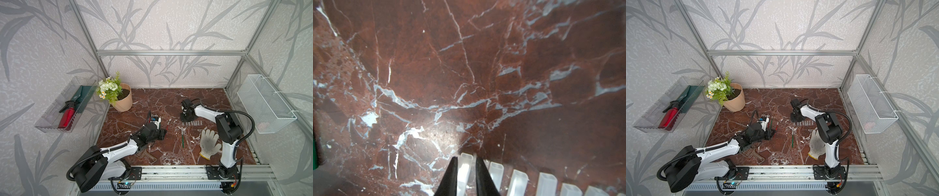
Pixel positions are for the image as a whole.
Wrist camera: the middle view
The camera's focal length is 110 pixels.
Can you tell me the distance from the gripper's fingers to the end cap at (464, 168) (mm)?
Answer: Approx. 12 millimetres.
